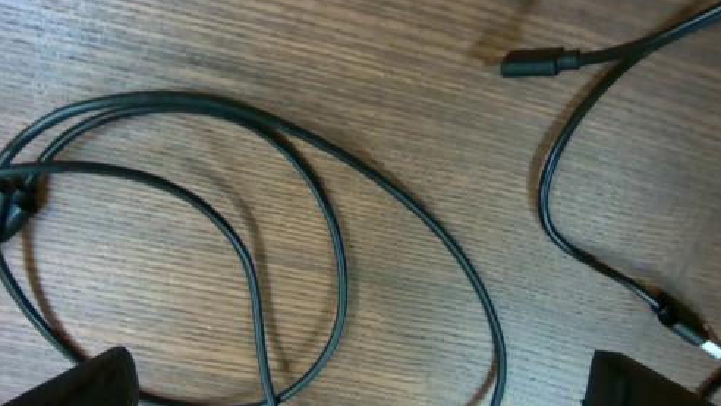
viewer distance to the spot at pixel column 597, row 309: 177 mm
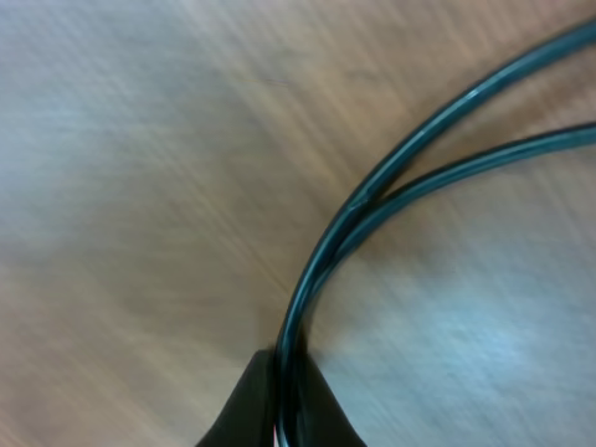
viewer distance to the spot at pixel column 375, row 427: 104 mm
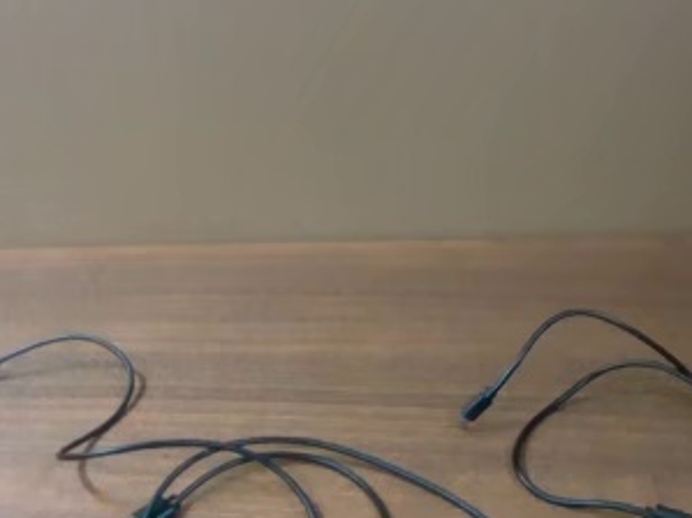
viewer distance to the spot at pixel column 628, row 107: 551 mm
